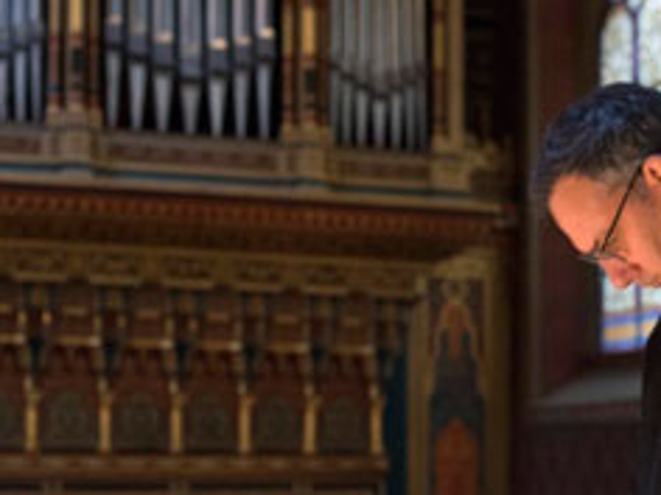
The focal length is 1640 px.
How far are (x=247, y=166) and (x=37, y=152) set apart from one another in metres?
1.17

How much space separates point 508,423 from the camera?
34.5ft

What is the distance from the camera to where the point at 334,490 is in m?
9.87

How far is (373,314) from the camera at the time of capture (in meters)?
9.94

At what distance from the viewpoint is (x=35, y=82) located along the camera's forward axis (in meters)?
9.08

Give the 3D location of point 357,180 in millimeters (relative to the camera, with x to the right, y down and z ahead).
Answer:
(156, -389, 9573)

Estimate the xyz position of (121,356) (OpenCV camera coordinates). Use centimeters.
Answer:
(-121, 63, 955)

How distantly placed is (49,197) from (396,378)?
8.62ft

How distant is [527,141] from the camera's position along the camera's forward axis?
10.6 meters

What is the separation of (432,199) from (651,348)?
7224 millimetres

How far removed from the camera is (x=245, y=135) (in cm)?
940

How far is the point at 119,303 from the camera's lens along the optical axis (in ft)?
31.0

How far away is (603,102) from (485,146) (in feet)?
27.3

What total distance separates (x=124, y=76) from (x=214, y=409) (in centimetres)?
202

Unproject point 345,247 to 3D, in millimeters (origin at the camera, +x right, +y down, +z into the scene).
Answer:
(91, 1, 9662)

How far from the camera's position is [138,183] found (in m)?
8.93

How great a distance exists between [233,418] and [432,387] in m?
1.35

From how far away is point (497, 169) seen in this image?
10.6 metres
